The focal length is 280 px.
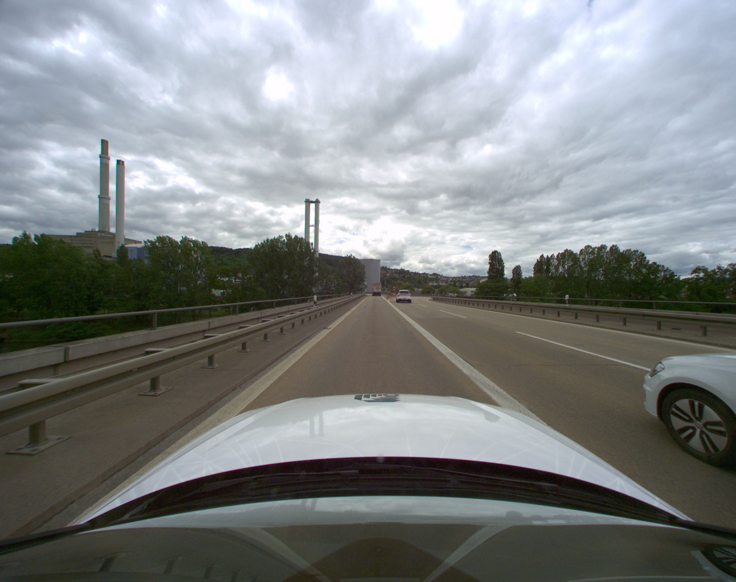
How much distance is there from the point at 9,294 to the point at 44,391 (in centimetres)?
11115

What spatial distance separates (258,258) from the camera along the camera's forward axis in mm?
73805

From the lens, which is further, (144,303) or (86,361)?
(144,303)

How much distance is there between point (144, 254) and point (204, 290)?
15401 millimetres

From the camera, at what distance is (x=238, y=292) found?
2923 inches

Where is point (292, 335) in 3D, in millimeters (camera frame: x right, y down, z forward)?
(-2635, 1481, 9037)

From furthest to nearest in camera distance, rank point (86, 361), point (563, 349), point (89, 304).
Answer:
point (89, 304), point (563, 349), point (86, 361)

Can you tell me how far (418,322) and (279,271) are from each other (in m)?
65.7

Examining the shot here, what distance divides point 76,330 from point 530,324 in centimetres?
9517

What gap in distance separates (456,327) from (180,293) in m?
79.9

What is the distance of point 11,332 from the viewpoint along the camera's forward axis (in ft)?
208

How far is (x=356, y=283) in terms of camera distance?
79.7m

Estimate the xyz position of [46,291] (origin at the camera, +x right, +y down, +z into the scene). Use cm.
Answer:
(-7886, 55, 6658)

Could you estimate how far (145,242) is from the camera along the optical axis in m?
69.7

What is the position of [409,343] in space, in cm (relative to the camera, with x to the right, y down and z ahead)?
(107, 155, 802)

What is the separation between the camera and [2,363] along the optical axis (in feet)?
9.57

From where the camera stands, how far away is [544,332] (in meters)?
9.89

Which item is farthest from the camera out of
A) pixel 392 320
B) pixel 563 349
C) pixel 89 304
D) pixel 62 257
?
pixel 89 304

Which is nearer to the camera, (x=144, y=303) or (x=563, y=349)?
(x=563, y=349)

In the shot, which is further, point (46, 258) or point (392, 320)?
point (46, 258)

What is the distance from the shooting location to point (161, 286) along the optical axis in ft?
223

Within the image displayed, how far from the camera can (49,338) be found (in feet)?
216

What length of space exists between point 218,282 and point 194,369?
83856 millimetres
